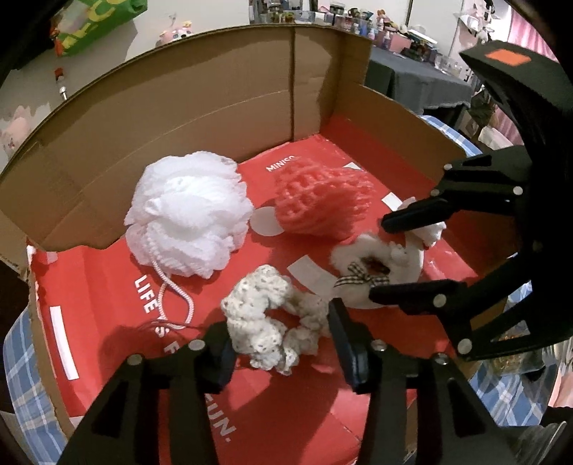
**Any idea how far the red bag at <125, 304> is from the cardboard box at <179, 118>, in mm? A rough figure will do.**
That's roughly 154 mm.

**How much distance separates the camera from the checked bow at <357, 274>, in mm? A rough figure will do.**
144 mm.

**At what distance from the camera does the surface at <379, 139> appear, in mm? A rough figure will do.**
Roughly 204 mm from the viewpoint.

